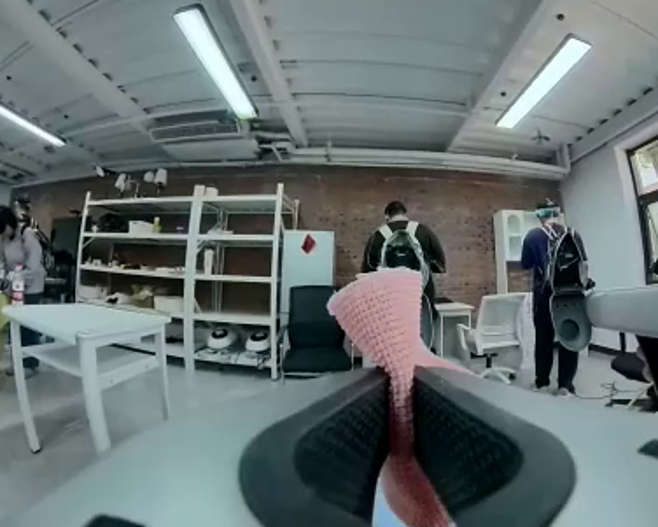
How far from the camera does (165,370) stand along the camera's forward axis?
141.6 cm

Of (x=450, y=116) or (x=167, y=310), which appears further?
(x=167, y=310)

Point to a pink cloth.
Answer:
[389,317]

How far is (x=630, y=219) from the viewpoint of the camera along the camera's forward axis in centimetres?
167.3

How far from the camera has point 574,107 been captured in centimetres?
172.9

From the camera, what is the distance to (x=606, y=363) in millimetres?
1779

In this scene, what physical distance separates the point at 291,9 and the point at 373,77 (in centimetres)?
97.2

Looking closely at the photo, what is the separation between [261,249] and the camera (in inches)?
132.03

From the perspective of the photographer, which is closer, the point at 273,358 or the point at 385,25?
the point at 385,25

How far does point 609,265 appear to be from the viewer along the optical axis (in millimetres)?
1998

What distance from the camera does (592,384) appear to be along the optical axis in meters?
1.507

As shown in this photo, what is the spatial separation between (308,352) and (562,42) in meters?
2.916

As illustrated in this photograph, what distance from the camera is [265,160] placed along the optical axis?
11.119 feet

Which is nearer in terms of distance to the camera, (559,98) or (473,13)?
(473,13)

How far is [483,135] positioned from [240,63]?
2.887 m

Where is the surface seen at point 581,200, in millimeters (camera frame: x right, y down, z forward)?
(3253, -781, 2389)

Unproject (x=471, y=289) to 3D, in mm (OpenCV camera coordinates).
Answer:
(1753, 363, 2984)

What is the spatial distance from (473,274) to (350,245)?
1.594 m
